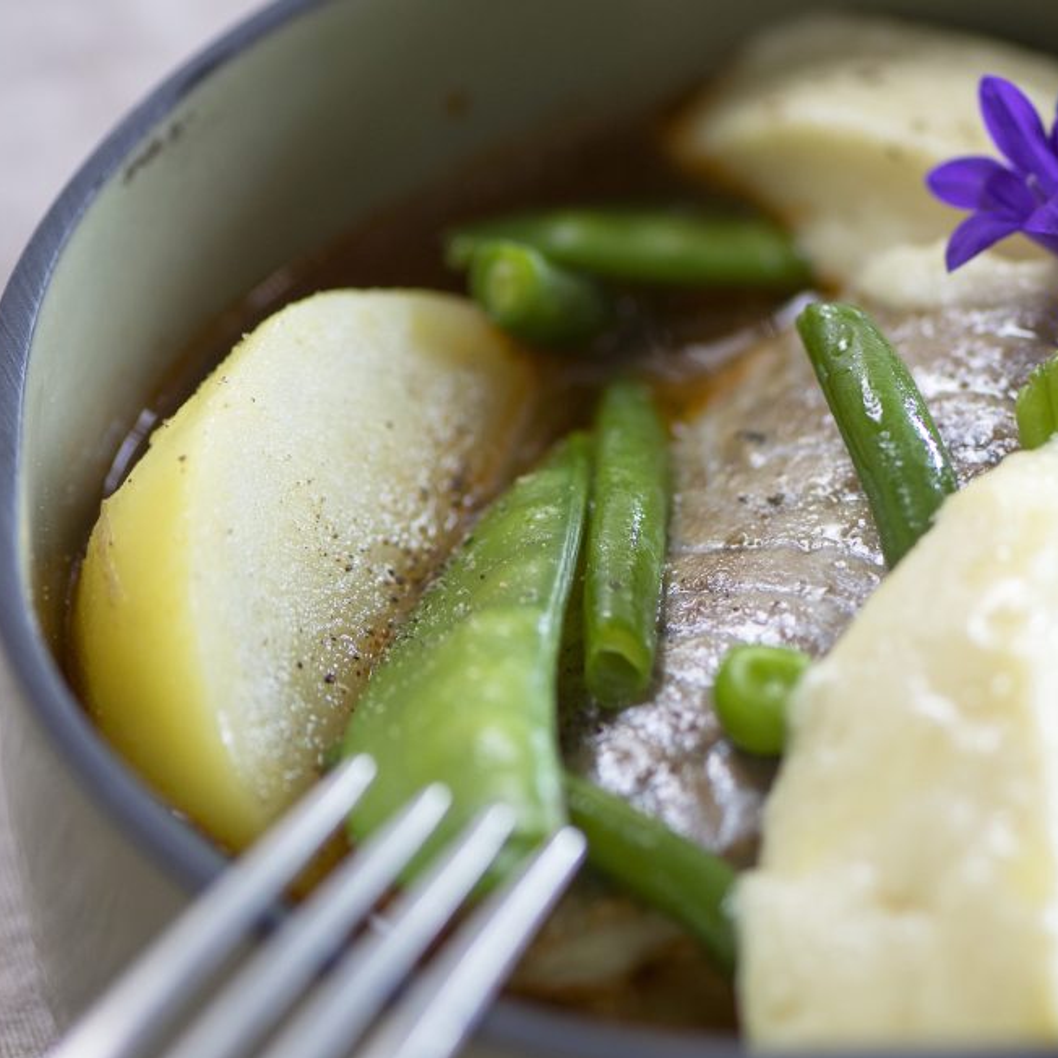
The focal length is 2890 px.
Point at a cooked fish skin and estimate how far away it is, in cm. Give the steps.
Location: (807, 591)
Edges: (515, 982), (1053, 304)
Size in pixels = √((1053 − 515)² + (982 − 304)²) = 866 px
Physical size ≈ 7.4 cm
Distance from the camera = focal length × physical size ÷ size in pixels = 2890 × 7.4 ÷ 866 = 24.7 cm
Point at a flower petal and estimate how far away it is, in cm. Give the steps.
Location: (1018, 130)
Edges: (984, 77), (1053, 187)
Size in pixels = √((1053 − 984)² + (187 − 77)²) = 130 px
Physical size ≈ 1.2 cm
Distance from the camera = focal length × physical size ÷ size in pixels = 2890 × 1.2 ÷ 130 = 26.7 cm
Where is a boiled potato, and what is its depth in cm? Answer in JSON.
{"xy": [917, 116], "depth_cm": 29.4}
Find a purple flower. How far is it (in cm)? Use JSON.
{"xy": [1039, 176], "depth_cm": 26.7}
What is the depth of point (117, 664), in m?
0.237
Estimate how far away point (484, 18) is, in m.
0.301
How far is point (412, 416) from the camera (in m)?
0.272
